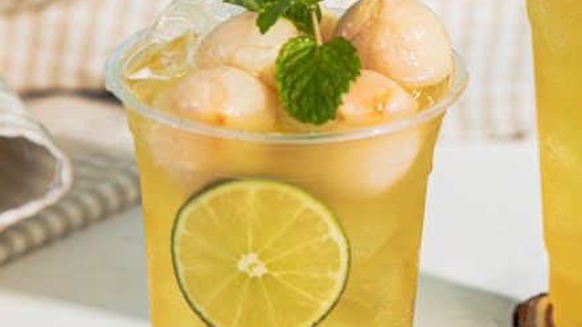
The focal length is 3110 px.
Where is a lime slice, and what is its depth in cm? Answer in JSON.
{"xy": [259, 260], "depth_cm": 78.1}
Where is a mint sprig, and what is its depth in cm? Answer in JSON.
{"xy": [307, 52], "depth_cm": 78.2}
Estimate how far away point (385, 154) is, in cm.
78.7
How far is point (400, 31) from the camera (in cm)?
80.0
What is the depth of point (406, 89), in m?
0.801
